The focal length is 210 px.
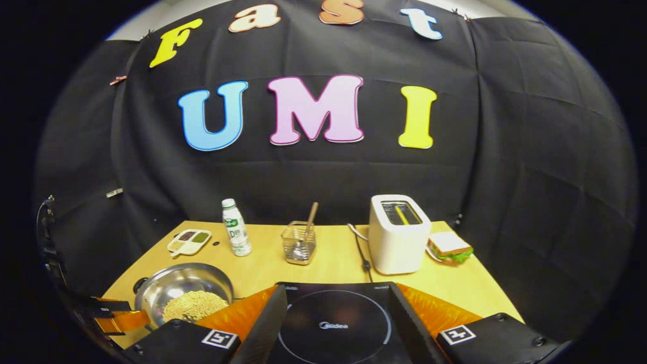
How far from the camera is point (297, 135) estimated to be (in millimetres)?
835

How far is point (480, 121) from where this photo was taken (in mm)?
799

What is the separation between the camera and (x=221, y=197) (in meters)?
0.892

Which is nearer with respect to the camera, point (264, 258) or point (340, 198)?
point (264, 258)

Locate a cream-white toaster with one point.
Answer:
(396, 233)

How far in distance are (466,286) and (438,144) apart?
74.6 centimetres

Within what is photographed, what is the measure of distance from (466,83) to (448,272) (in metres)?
1.067

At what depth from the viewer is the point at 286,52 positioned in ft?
2.422

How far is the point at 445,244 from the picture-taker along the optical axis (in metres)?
0.499

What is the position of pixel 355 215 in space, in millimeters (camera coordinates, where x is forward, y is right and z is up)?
(936, 148, -178)

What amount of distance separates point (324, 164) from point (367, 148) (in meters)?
0.201

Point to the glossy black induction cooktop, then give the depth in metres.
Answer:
[337,333], 0.257 metres

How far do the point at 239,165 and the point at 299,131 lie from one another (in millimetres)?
315

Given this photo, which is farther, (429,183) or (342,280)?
(429,183)

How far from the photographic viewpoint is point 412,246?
434mm

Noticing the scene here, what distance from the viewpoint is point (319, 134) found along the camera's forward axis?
841mm

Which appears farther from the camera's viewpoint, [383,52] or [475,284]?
[383,52]

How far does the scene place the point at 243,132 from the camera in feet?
2.699

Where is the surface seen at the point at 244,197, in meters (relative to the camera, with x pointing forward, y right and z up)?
(0.899, -0.368, -0.074)
